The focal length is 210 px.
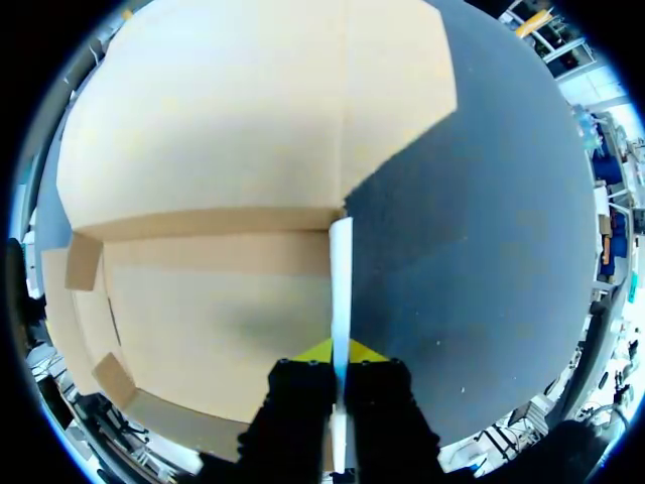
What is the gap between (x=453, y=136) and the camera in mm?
106

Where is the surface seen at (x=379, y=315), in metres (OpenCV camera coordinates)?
(0.023, 0.030, 0.111)

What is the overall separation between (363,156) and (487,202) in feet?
0.290

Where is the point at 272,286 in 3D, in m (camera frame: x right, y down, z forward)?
(-0.033, 0.014, 0.104)

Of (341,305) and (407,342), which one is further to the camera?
(407,342)

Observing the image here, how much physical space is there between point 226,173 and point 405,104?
0.115 meters

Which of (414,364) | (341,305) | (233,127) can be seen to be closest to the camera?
(341,305)

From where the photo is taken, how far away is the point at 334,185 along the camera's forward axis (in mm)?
103

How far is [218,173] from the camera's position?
0.316 ft

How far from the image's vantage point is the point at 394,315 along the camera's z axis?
112 mm

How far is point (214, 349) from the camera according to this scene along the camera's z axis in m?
0.104

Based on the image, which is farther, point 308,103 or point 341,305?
point 308,103

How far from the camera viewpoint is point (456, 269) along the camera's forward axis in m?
0.113

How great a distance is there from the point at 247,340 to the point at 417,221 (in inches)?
4.55

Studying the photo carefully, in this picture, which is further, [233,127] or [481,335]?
[481,335]

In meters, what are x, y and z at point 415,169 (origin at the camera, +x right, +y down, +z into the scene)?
(0.044, -0.050, 0.106)

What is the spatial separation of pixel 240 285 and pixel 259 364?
4.8cm

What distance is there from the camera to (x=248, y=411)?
110 millimetres

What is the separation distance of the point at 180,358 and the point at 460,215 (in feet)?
0.668

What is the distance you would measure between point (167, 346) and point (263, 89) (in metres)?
0.179

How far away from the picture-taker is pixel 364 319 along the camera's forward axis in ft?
0.362

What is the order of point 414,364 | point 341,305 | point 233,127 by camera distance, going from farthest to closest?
1. point 414,364
2. point 233,127
3. point 341,305

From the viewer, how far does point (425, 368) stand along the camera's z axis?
0.389ft
